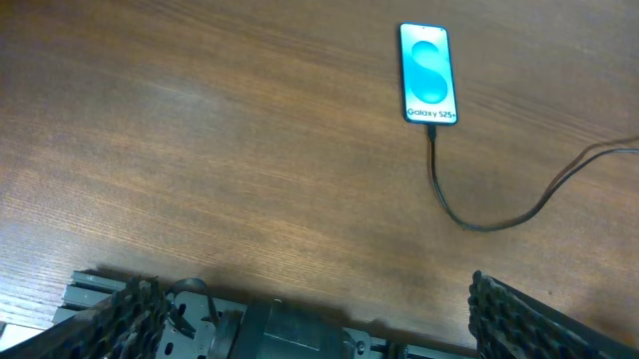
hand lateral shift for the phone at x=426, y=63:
15.0 centimeters right
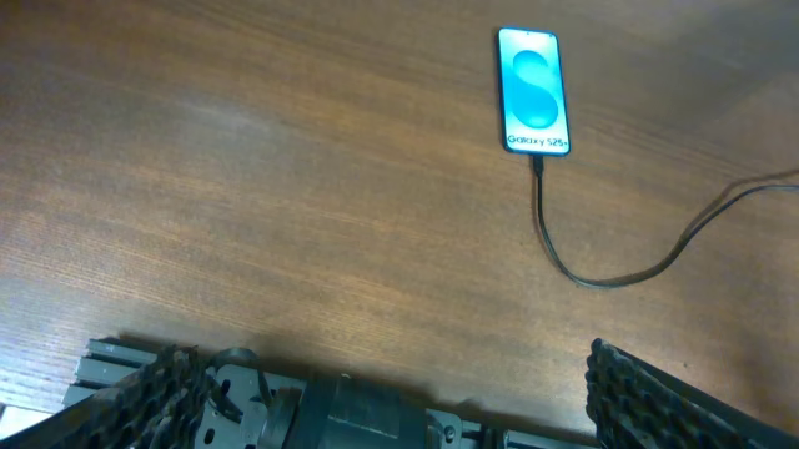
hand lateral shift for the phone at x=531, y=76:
14.7 centimeters right
